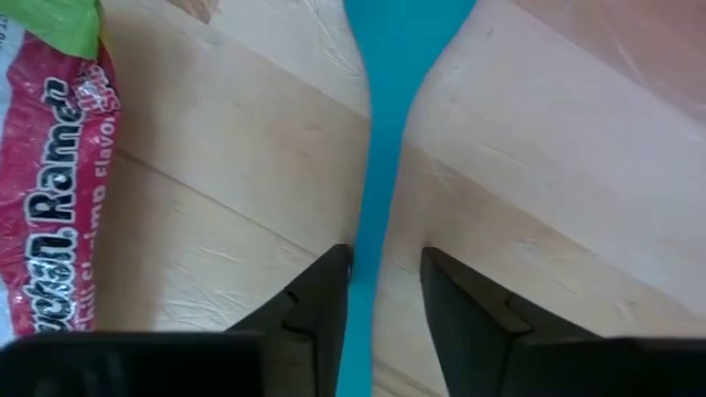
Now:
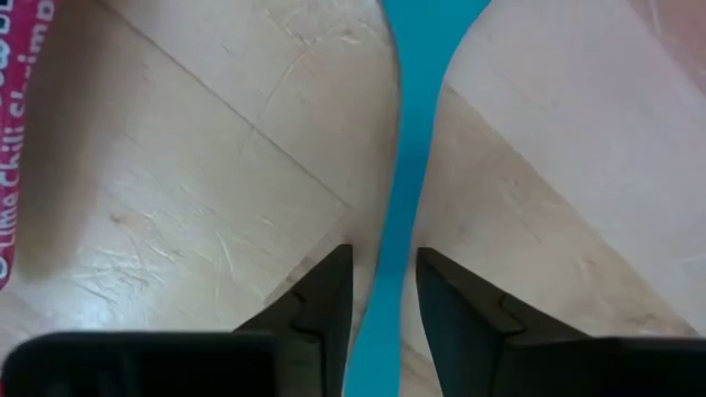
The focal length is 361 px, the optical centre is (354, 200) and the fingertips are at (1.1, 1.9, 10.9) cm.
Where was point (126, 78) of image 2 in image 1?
[165, 216]
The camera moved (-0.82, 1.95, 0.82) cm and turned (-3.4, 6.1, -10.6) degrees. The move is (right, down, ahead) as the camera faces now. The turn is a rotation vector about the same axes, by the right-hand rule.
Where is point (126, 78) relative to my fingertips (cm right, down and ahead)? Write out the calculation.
In image 1: (165, 216)
Lens distortion: small
With the camera's turn undone = (165, 216) rotated by (3.4, -6.1, 10.6) degrees = (115, 154)
Shift in y = 154 − 78 = 76 px
Pixels from centre = 154 − 200 = -46 px
Depth = (focal length × move down − pixels from centre × move ahead) / shift = (361 × 1.95 − (-46) × 0.82) / 76 = (703.95 − (-37.72)) / 76 = 741.67 / 76 = 9.8 cm
Right of the camera = (x − centre x) × depth / focal length = (126 − 354) × 9.8 / 361 = -6.2 cm
Down from the camera = (y − centre y) × depth / focal length = (78 − 200) × 9.8 / 361 = -3.3 cm
From the fingertips = (right, down, depth) − fingertips = (-6.2, -3.3, 9.8) − (1.1, 1.9, 10.9) = (-7.3, -5.2, -1.1) cm
Between the fingers? no
